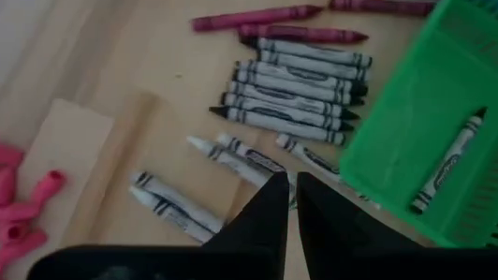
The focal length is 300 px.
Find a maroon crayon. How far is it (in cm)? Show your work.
Position in the image: (207, 23)
Endpoints: (192, 25), (322, 9)
Span in the image = sqrt((322 - 192)^2 + (25 - 9)^2) = 131 px
Actual span ≈ 9.1 cm
Depth = focal length * actual span / span in the image = 300 * 9.1 / 131 = 20.8 cm
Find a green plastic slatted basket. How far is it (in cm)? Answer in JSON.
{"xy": [484, 61], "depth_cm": 21.8}
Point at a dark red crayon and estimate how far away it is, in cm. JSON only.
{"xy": [413, 8], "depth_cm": 21.8}
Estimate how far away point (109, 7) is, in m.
0.207
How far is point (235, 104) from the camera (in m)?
0.201
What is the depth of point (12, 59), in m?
0.199
